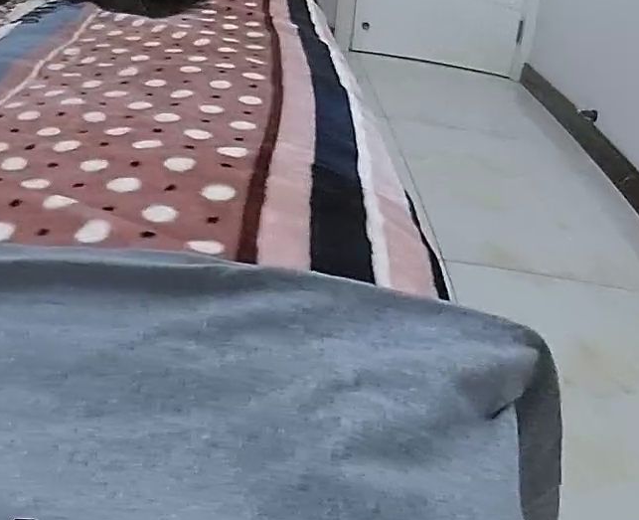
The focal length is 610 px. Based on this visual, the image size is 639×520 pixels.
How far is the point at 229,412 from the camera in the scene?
0.655ft

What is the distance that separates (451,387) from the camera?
22.0 cm

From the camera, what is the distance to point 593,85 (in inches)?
80.36

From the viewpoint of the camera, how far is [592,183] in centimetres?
183.0

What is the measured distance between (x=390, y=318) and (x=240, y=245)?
9.3cm

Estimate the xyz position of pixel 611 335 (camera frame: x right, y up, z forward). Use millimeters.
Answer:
(621, -127, 1182)

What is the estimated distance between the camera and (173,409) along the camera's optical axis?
19.9 cm

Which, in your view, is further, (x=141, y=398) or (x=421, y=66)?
(x=421, y=66)

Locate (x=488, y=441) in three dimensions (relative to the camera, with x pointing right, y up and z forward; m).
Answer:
(0.063, -0.062, 0.210)

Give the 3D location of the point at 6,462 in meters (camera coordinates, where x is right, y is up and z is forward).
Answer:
(-0.098, -0.062, 0.167)

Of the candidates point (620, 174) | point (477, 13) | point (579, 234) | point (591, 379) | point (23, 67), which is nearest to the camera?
point (23, 67)

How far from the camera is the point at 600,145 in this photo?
77.13 inches

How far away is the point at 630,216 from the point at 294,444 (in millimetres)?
1788

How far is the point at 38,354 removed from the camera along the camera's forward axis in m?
0.210

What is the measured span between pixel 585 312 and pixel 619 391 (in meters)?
0.222

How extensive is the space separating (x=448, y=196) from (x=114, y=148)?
4.130 ft

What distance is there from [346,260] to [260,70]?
1.061 ft

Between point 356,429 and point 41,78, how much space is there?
19.87 inches

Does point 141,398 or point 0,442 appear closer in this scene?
point 0,442

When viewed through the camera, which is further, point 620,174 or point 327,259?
point 620,174

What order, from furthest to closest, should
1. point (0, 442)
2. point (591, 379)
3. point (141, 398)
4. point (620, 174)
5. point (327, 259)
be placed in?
1. point (620, 174)
2. point (591, 379)
3. point (327, 259)
4. point (141, 398)
5. point (0, 442)

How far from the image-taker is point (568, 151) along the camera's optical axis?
201.5 cm

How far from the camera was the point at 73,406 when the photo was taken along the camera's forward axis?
19.4 centimetres
